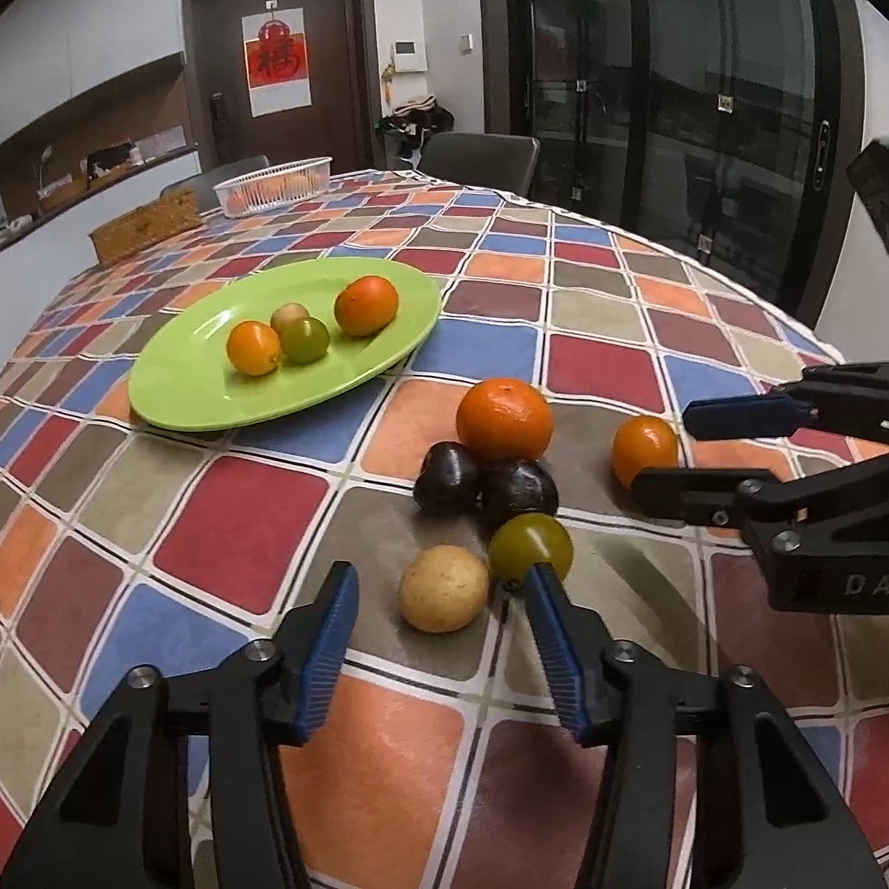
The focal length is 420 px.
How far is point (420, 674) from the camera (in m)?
0.122
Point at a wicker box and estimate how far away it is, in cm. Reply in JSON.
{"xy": [170, 214], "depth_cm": 63.8}
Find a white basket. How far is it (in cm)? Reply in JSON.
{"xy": [288, 183], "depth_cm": 65.1}
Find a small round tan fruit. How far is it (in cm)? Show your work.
Pixel: (444, 585)
Opposite edges: (399, 589), (487, 589)
Size in pixels = 487 - 399 = 88 px
Real size ≈ 2.7 cm
Depth = focal length * real size / size in pixels = 420 * 2.7 / 88 = 12.9 cm
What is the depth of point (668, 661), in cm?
11.7
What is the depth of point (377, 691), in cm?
11.9
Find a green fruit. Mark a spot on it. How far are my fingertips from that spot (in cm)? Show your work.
Where the fingertips would meet: pixel (440, 574), depth ≈ 13.1 cm
Green fruit: pixel (531, 538), depth ≈ 12.7 cm
Ahead = object depth - fingertip depth = 12.7 - 13.1 = -0.4 cm
Right of the fingertips ≈ 2.8 cm
Down from the fingertips ≈ -1.2 cm
Total distance = sqrt(ahead^2 + right^2 + down^2) = sqrt((-0.4)^2 + 2.8^2 + (-1.2)^2) = 3.1 cm
